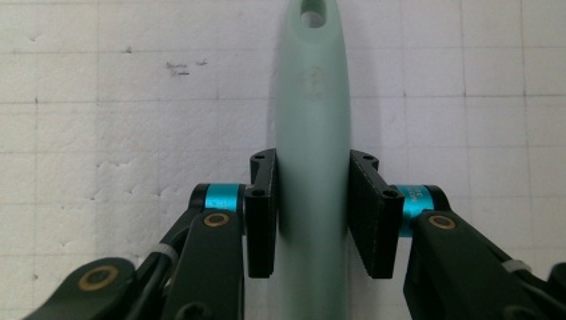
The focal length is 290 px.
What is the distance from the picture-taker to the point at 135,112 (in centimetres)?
11.2

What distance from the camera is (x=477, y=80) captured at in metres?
0.113

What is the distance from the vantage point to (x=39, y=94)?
0.112m

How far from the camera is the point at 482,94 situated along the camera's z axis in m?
0.113

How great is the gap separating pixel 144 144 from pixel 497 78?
0.461 ft

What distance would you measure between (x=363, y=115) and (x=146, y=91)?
0.279 ft

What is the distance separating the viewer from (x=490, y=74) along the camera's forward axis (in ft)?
0.373

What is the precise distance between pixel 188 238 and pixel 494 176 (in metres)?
0.115

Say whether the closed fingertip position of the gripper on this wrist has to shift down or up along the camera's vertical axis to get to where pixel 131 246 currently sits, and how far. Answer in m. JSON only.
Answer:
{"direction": "down", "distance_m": 0.025}

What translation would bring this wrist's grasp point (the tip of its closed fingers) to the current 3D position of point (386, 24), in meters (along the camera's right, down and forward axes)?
(0.031, -0.061, 0.000)

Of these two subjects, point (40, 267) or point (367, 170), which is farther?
point (40, 267)

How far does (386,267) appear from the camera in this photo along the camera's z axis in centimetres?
7.2

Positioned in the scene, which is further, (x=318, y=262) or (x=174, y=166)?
(x=174, y=166)

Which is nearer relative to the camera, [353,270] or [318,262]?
[318,262]

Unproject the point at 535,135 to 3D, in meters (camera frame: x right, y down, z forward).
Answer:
(0.099, -0.010, 0.113)

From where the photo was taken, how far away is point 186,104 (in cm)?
11.2

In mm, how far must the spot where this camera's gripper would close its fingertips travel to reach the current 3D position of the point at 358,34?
61

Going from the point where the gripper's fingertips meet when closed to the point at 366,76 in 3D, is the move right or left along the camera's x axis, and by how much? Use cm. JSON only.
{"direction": "right", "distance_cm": 2.3}

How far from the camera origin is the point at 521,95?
11.3cm

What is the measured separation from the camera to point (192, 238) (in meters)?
0.062

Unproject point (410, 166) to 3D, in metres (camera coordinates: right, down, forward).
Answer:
(0.049, 0.002, 0.112)

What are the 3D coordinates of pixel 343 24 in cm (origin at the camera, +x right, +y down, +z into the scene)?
(2.4, -5.3, 11.4)

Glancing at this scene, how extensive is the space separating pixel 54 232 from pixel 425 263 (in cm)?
12.8

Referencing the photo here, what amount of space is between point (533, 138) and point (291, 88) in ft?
0.330
